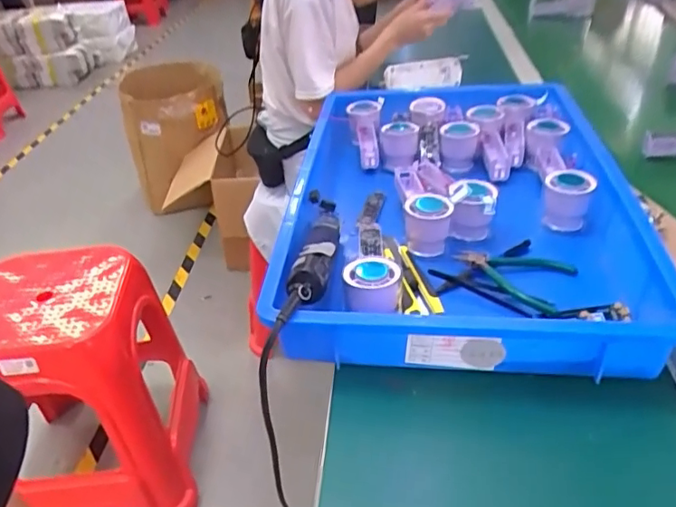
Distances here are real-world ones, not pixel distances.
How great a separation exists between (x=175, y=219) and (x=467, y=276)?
8.006 feet

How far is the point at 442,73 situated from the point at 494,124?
32.9 centimetres

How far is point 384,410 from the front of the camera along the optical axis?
51.1 centimetres

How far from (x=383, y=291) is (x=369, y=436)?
133 millimetres

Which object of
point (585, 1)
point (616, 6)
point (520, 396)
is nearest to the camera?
point (520, 396)

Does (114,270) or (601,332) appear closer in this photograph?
(601,332)

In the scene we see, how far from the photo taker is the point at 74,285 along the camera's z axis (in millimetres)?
1097

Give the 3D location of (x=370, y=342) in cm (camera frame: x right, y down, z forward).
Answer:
(2.8, 7.9, 48.9)

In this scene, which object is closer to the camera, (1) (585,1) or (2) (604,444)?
(2) (604,444)

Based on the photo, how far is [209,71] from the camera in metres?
2.749

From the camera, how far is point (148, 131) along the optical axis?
2.338 metres

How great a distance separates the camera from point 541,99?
2.816 ft

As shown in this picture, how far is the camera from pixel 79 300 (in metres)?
1.066

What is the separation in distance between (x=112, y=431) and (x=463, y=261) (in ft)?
2.671

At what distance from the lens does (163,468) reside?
3.748ft

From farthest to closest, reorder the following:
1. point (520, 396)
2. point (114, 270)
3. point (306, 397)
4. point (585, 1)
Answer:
point (585, 1), point (306, 397), point (114, 270), point (520, 396)

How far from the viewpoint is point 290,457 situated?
4.129ft

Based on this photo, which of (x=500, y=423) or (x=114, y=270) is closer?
(x=500, y=423)

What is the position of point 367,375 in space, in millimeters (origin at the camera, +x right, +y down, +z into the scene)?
(28, 116, 525)

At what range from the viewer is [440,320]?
46.6 centimetres

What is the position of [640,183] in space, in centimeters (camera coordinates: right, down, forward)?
(46.9, -10.9, 88.3)

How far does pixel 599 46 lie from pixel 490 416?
2.480 metres

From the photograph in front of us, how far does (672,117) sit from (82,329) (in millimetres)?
1182
